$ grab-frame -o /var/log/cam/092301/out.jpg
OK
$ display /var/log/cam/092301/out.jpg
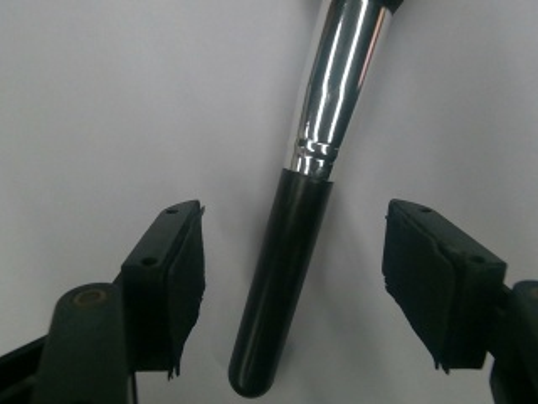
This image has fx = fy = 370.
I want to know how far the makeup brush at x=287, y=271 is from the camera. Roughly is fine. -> about 115 mm
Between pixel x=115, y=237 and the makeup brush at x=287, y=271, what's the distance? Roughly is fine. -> about 65 mm
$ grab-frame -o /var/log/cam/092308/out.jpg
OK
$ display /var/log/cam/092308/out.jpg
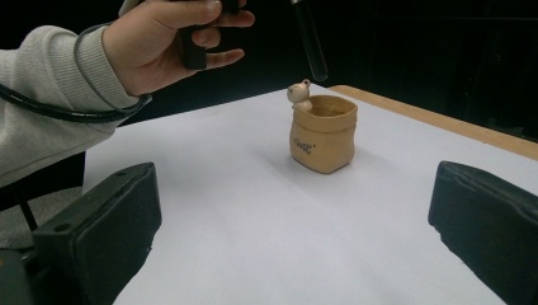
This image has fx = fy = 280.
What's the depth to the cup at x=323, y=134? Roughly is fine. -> about 317 mm
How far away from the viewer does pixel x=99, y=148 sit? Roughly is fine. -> about 436 mm
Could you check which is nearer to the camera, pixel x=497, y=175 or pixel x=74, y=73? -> pixel x=74, y=73
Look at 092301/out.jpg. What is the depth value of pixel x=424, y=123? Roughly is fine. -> about 122 mm
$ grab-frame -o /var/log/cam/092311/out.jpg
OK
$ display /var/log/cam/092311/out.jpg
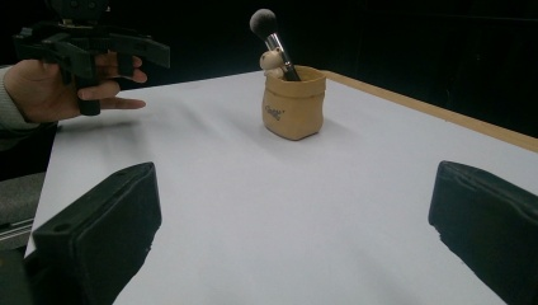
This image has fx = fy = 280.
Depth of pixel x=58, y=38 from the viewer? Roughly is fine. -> about 269 mm
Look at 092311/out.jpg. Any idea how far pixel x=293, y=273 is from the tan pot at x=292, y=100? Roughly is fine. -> about 203 mm
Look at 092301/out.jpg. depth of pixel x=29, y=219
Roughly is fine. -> about 131 mm
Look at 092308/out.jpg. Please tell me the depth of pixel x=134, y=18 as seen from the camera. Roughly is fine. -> about 245 mm
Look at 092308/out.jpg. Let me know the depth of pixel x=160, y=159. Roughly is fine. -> about 395 mm
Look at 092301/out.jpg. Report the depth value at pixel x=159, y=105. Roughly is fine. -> about 124 mm
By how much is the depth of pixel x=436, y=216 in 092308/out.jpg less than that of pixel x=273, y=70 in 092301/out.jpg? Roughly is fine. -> 38 mm
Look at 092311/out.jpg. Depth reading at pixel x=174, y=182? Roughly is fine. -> about 278 mm
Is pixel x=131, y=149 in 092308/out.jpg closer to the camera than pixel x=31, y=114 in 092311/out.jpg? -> no
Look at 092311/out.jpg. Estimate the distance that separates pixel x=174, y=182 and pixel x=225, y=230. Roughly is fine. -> about 88 mm
